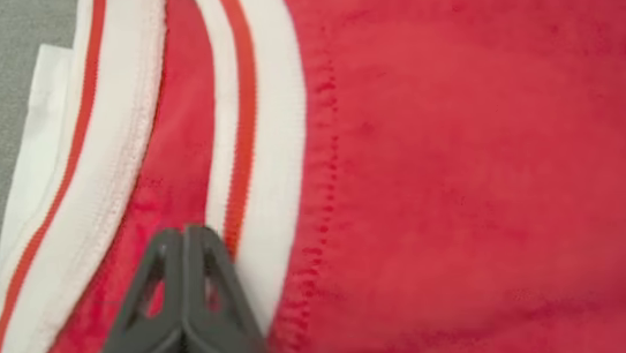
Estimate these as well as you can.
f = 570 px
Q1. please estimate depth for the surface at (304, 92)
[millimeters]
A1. 116 mm

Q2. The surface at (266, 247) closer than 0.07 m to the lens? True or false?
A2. false

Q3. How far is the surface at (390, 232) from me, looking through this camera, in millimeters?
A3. 103 mm

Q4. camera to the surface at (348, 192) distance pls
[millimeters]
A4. 107 mm

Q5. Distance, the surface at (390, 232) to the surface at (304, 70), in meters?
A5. 0.037 m

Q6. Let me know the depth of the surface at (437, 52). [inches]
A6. 4.6 in

